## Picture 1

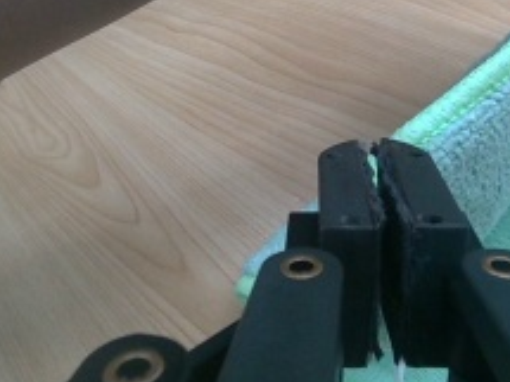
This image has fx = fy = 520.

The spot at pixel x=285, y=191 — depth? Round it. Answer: 0.23 metres
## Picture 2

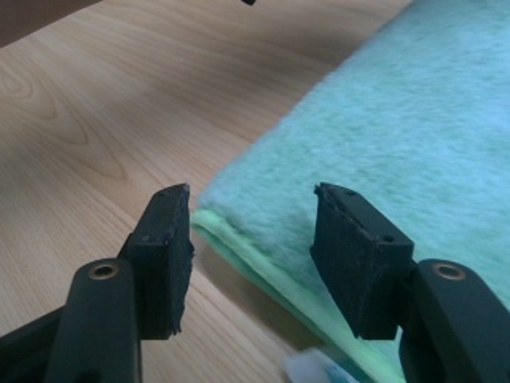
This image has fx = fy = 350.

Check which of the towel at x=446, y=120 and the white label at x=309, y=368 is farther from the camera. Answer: the towel
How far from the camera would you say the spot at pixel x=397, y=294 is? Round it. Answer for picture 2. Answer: 0.07 metres
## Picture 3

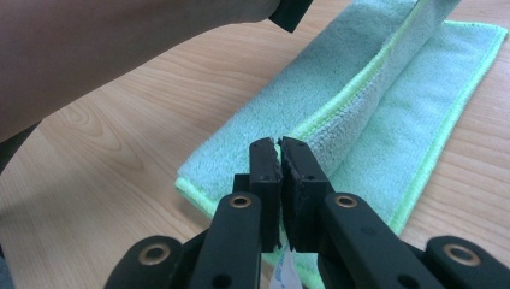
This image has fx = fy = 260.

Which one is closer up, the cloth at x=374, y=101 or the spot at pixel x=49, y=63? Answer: the spot at pixel x=49, y=63
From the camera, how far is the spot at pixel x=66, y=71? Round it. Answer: 0.12 metres
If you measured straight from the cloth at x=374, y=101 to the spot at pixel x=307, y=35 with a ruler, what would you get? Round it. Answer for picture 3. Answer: 0.15 metres
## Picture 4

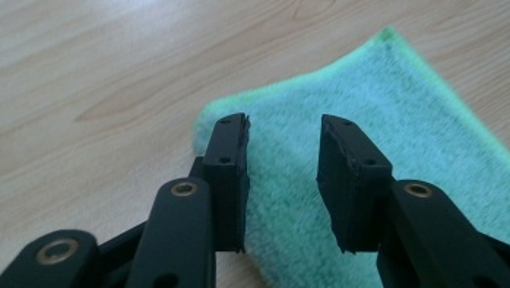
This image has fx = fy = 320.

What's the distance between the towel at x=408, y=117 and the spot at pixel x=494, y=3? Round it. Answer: 0.12 metres
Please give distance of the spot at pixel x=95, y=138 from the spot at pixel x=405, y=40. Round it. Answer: 0.17 metres
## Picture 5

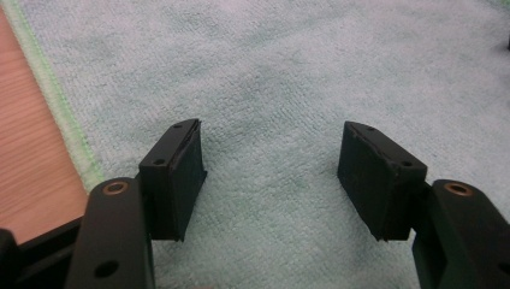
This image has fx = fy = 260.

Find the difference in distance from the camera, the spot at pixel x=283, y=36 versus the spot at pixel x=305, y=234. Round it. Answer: 0.05 metres
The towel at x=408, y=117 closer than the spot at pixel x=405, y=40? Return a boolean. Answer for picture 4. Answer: true
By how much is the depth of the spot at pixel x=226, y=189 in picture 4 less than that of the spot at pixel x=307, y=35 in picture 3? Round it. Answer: 0.20 metres
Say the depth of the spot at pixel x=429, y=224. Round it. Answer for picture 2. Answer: 0.13 metres
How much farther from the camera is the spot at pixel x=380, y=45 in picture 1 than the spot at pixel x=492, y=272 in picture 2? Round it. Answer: 0.16 metres
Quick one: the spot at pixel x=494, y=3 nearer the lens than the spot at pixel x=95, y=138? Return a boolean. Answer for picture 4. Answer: false
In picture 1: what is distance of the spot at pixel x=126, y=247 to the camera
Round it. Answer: 0.23 metres
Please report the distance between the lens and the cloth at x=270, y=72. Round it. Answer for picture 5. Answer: 0.13 metres
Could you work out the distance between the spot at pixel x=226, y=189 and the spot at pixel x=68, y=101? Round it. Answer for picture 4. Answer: 0.11 metres
